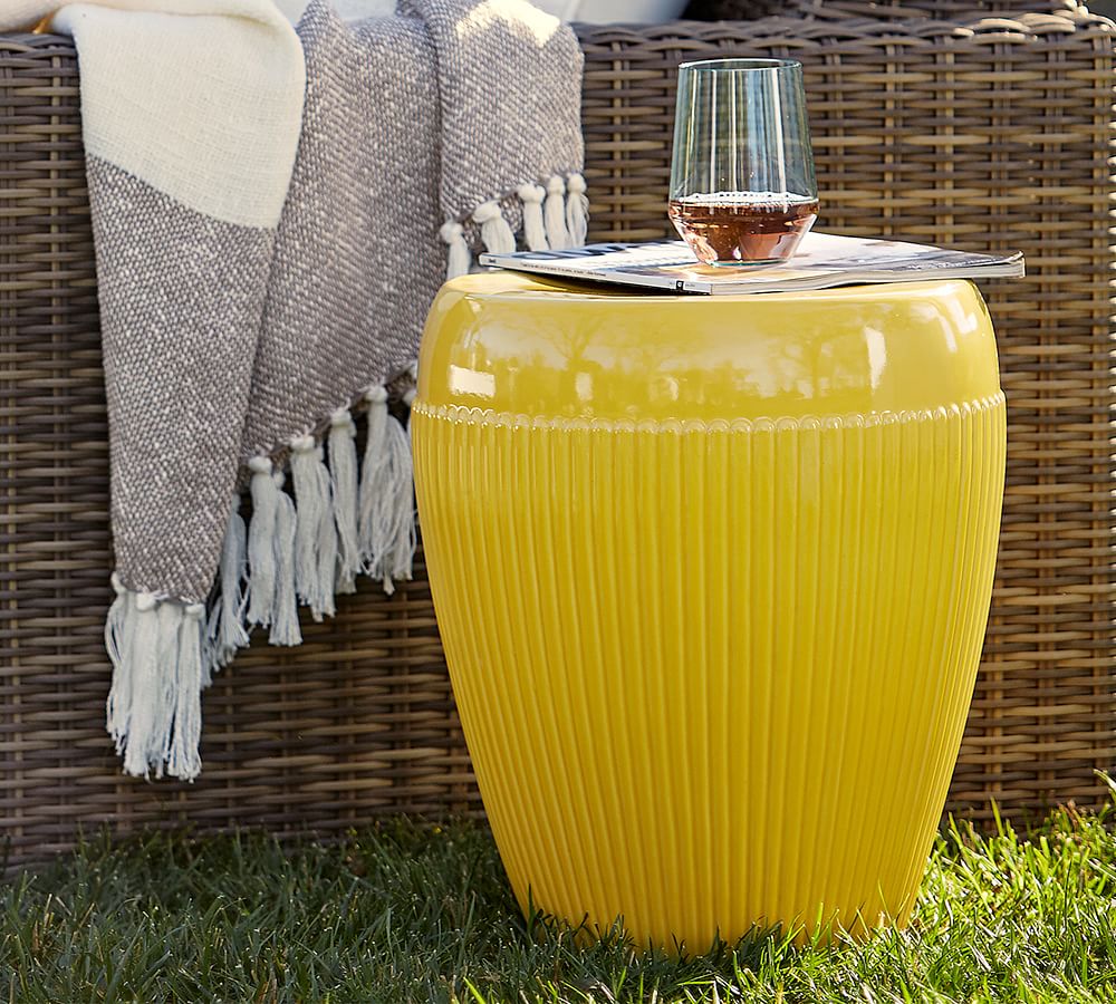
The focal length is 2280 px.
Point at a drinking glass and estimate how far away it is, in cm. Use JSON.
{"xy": [743, 162], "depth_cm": 139.1}
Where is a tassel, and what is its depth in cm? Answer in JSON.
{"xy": [385, 496], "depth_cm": 163.5}
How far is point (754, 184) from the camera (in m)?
1.394
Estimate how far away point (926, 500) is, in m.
1.344
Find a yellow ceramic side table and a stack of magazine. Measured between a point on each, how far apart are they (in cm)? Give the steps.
Yellow ceramic side table: at (713, 586), depth: about 132.7 cm
Stack of magazine: at (766, 278), depth: about 135.0 cm
Offset across the image: about 18.5 cm
Depth offset = 135.0 - 132.7 = 2.3 cm
Total distance = sqrt(offset across the image^2 + depth offset^2) = sqrt(18.5^2 + 2.3^2) = 18.6 cm
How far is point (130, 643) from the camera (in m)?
1.623
